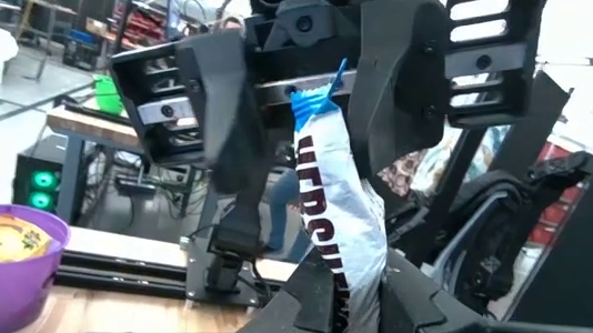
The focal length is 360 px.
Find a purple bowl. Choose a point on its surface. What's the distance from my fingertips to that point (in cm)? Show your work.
Where the fingertips would meet: pixel (350, 264), depth ≈ 11.0 cm
Purple bowl: pixel (4, 270), depth ≈ 39.1 cm
Forward = object depth − fingertip depth = 39.1 − 11.0 = 28.1 cm
Right of the fingertips ≈ -35.3 cm
Down from the fingertips ≈ 5.6 cm
Total distance = √(forward² + right² + down²) = √(28.1² + (-35.3)² + 5.6²) = 45.5 cm
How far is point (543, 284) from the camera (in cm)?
175.4
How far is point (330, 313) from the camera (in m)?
0.067
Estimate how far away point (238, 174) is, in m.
0.114
